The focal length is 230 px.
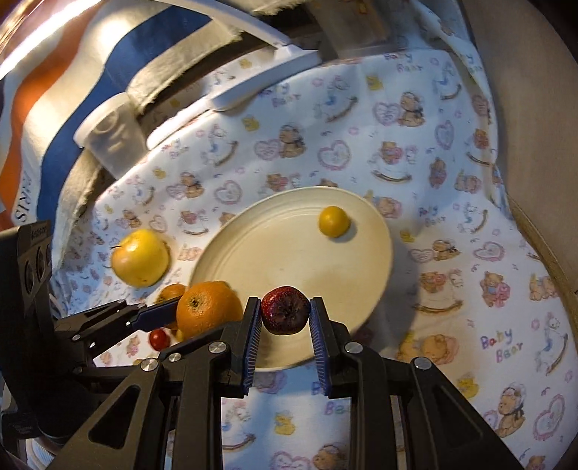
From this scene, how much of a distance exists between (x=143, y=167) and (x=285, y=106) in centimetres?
18.9

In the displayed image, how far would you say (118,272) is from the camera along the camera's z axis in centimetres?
25.6

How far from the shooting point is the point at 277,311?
109 millimetres

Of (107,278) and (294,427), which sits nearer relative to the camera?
(294,427)

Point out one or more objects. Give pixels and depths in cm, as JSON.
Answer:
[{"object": "dark red strawberry", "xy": [285, 310], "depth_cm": 10.9}]

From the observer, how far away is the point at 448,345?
0.119 metres

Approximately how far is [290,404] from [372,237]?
0.483ft

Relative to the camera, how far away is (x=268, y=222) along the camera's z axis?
10.44 inches

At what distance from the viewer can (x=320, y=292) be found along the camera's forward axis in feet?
0.589

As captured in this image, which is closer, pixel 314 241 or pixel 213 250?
pixel 314 241

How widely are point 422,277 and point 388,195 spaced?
95 millimetres

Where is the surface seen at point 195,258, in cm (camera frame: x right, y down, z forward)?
(-12.9, 3.1, 29.7)

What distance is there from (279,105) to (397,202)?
6.15 inches

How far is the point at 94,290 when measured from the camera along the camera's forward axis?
1.285 ft

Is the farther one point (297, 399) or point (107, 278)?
point (107, 278)

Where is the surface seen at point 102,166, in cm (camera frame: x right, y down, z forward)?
(-30.4, -11.6, 27.2)

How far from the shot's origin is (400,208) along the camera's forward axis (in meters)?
0.223

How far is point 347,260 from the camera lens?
7.58 inches
